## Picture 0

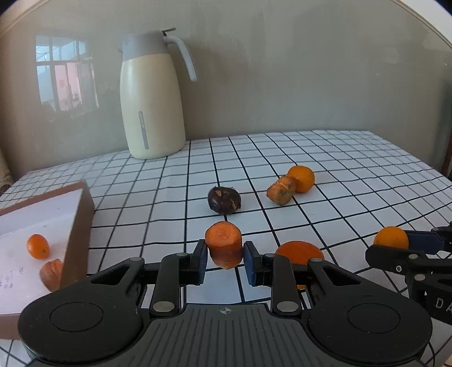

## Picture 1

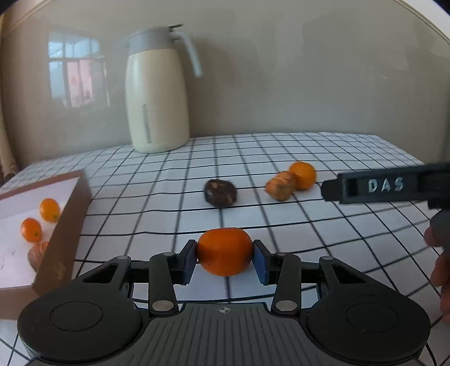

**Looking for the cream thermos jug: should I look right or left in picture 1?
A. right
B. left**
B.

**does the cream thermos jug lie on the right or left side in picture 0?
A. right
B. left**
B.

